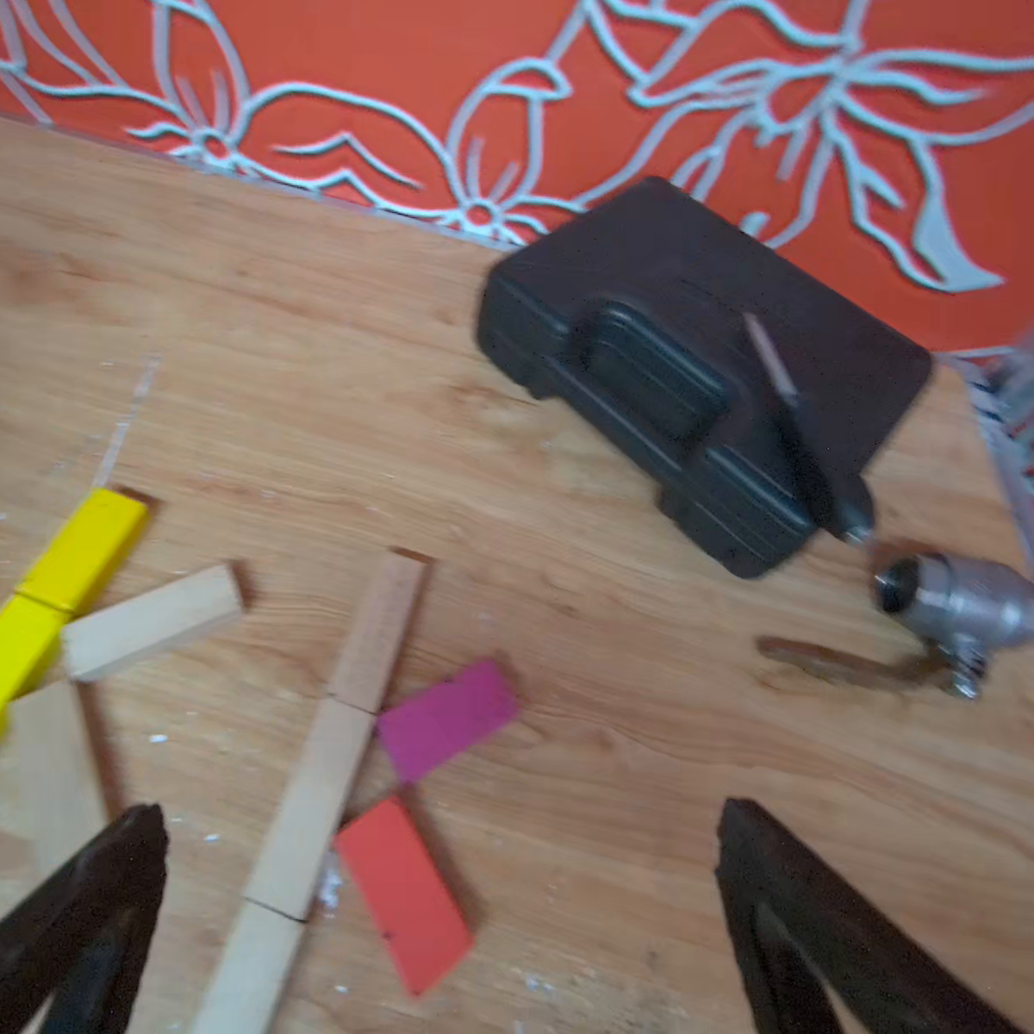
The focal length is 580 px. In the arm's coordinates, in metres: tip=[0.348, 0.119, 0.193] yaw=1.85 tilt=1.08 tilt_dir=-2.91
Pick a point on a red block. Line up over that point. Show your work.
Red block: pixel (383, 852)
Where the gripper would land: (408, 898)
Error right in the picture ≈ -0.011 m
Error up in the picture ≈ 0.015 m
Picture right, in the arm's axes = (cos(yaw), sin(yaw)) = (cos(1.85), sin(1.85)) = (-0.276, 0.961)
Picture up, in the arm's axes = (-sin(yaw), cos(yaw)) = (-0.961, -0.276)
Move = error right * picture right + error up * picture up = -0.011 * (-0.276, 0.961) + 0.015 * (-0.961, -0.276) = (-0.011, -0.015) m
Target = tip + move = (0.348, 0.119) + (-0.011, -0.015) = (0.337, 0.104) m
Length of the move = sqrt((-0.011)^2 + (-0.015)^2) = 0.019 m
Lined up before the move (within 0.02 m)? 0.019 < 0.02, so yes
